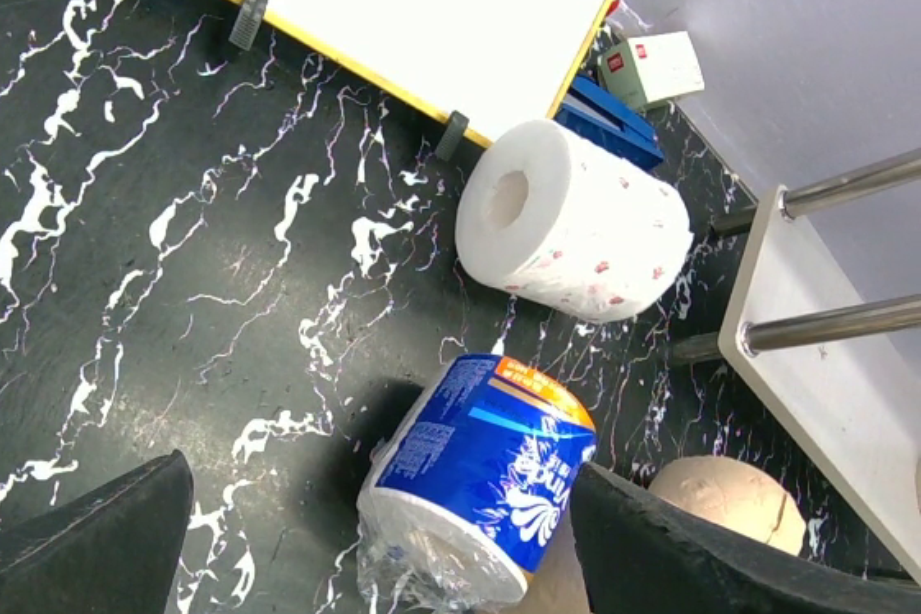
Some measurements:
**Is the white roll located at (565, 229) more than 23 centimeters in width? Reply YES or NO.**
NO.

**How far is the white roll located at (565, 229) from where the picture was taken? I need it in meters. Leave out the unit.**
0.376

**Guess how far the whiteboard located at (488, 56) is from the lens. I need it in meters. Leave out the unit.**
0.417

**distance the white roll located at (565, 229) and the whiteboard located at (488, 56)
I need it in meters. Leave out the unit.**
0.135

